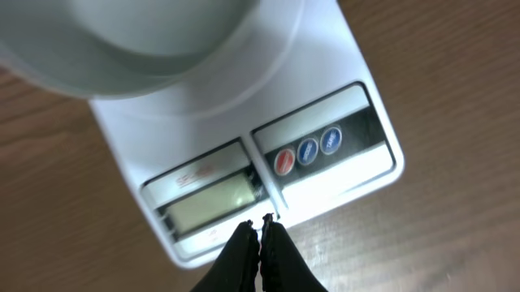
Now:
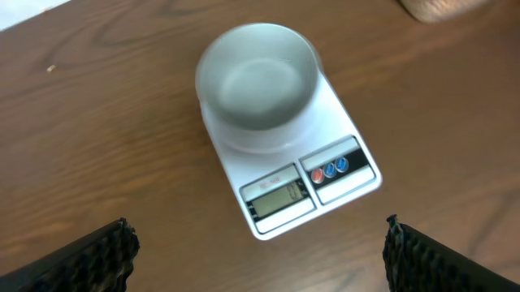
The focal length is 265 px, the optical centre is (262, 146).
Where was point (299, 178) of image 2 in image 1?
[249, 165]
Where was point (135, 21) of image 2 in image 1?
out of view
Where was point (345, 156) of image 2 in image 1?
[341, 124]
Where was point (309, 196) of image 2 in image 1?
[268, 198]
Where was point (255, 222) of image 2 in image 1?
[174, 242]
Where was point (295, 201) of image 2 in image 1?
[242, 206]
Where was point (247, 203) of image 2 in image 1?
[157, 210]
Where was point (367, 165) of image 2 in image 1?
[383, 141]
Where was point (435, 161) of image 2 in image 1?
[508, 129]
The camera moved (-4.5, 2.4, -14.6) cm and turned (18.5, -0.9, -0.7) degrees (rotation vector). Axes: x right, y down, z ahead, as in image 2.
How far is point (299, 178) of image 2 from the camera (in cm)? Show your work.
In image 1: (249, 165)
Lens distortion: small
Corrected for the turn = (249, 165) rotated by (-18.5, 0.9, 0.7) degrees = (252, 256)
Shift in y = 256 - 178 = 78 px
Pixels from centre = 256 - 146 = 110 px
Depth = (focal length × move down - pixels from centre × move ahead) / shift = (265 × 2.4 - 110 × (-14.6)) / 78 = (636 - (-1606)) / 78 = 2242 / 78 = 28.7 cm
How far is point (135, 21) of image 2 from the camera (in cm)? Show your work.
In image 1: out of view, so can't triangulate
Estimated depth ≈ 39.7 cm
